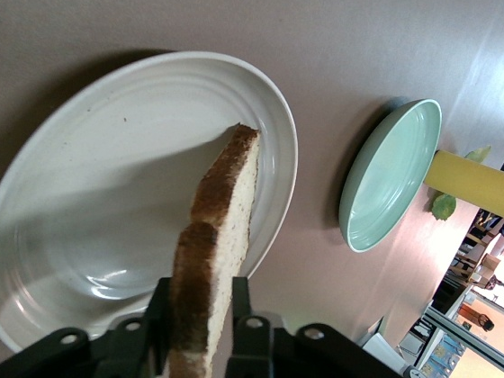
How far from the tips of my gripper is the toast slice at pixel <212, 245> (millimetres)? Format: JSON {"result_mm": 48}
